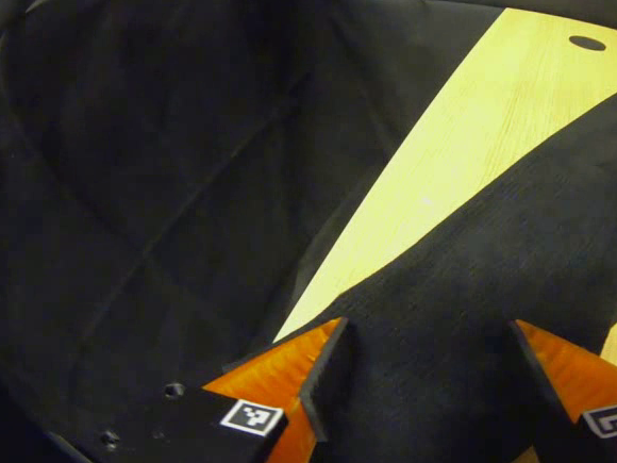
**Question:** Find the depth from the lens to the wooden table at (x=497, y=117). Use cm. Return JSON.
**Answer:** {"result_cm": 20.5}

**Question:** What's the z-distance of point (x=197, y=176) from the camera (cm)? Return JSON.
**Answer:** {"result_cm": 42.9}

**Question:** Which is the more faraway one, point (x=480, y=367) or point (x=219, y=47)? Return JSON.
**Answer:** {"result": "point (x=219, y=47)"}

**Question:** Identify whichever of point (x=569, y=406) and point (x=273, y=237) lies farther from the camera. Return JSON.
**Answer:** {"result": "point (x=273, y=237)"}

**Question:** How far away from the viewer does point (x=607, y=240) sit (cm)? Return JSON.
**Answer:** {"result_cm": 12.0}

